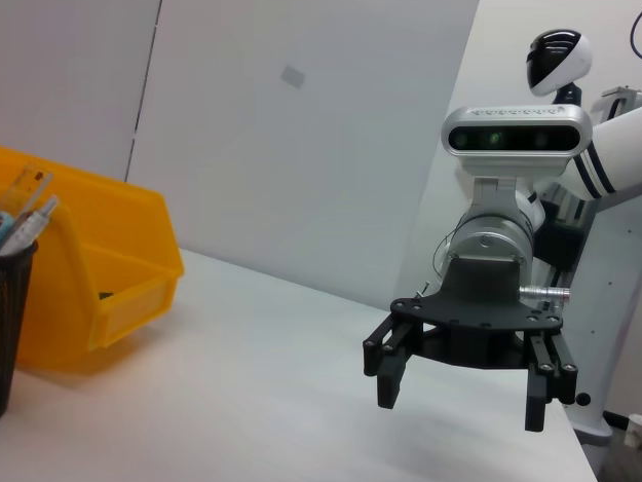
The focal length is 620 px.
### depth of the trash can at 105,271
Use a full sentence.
The distance from the camera to the trash can at 105,271 is 537 millimetres.

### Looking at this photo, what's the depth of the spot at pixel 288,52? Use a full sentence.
From the look of it, the spot at pixel 288,52 is 814 millimetres from the camera.

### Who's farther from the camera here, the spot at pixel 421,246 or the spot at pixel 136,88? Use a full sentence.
Between the spot at pixel 421,246 and the spot at pixel 136,88, the greater distance from the camera belongs to the spot at pixel 421,246.

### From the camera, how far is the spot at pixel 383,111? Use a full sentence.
From the lens, the spot at pixel 383,111 is about 800 millimetres away.

